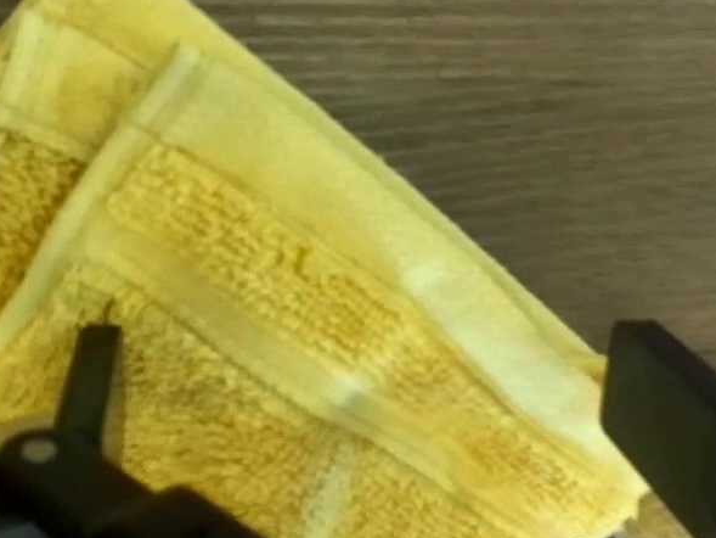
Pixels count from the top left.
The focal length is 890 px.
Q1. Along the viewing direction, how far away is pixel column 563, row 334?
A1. It's about 18.3 cm away.

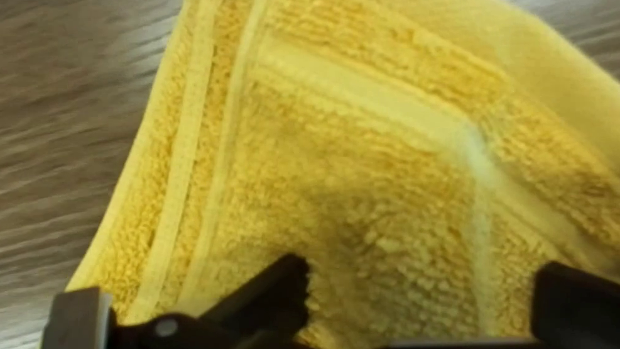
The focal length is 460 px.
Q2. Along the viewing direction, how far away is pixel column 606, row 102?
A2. It's about 12.4 cm away.

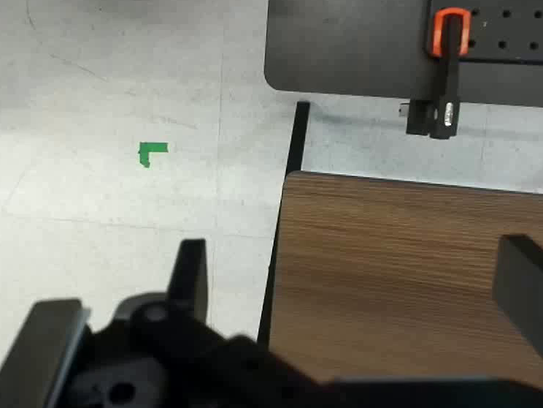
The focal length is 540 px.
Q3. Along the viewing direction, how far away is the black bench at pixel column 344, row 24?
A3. It's about 49.1 cm away.

